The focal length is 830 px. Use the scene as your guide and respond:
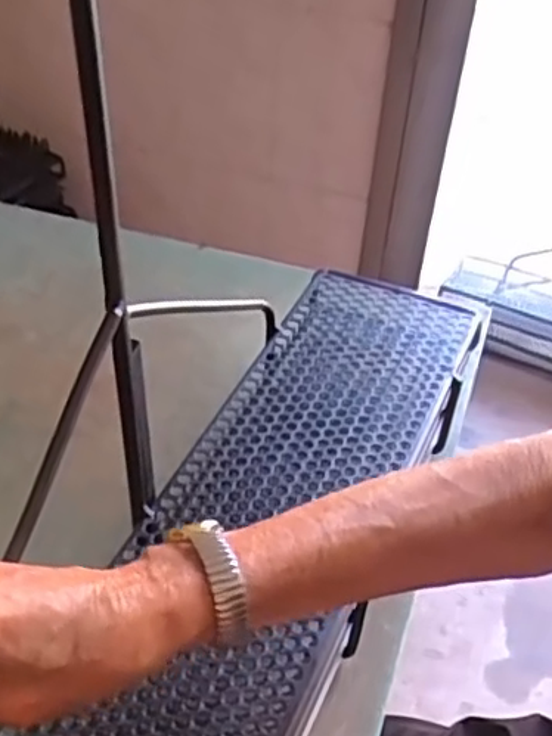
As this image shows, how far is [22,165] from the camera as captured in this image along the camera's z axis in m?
1.707

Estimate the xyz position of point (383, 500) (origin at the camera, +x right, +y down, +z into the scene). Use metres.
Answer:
(0.051, 0.065, 0.396)

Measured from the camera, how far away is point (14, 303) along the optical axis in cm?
88.1

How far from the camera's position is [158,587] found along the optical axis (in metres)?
0.342

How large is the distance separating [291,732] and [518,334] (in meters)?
1.424

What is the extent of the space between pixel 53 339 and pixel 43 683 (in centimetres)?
58.0

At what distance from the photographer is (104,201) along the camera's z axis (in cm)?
39.9

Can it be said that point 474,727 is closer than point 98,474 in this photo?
Yes

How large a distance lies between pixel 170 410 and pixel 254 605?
39.3 centimetres

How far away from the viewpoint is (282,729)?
42.7 centimetres

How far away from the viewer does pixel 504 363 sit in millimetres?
1746

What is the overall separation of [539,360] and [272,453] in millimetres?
1305

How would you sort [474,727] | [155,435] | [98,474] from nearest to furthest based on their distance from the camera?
1. [474,727]
2. [98,474]
3. [155,435]

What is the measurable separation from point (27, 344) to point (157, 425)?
0.621 feet

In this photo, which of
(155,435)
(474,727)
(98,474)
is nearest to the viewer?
(474,727)

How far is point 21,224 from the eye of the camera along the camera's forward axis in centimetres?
100.1

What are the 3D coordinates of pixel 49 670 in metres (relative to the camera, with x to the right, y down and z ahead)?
(-0.089, 0.119, 0.309)

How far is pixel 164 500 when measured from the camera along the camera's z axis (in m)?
0.534

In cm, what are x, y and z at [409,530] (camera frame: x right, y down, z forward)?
(6.4, 7.8, 39.0)

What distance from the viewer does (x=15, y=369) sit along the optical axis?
79.0 cm

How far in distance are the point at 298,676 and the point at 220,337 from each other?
16.21 inches
